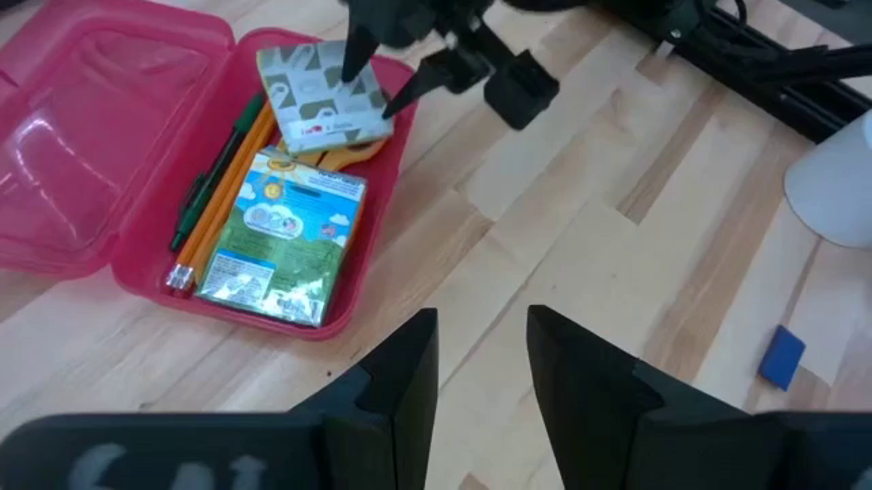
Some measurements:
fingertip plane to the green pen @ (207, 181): 0.197 m
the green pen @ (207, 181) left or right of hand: left
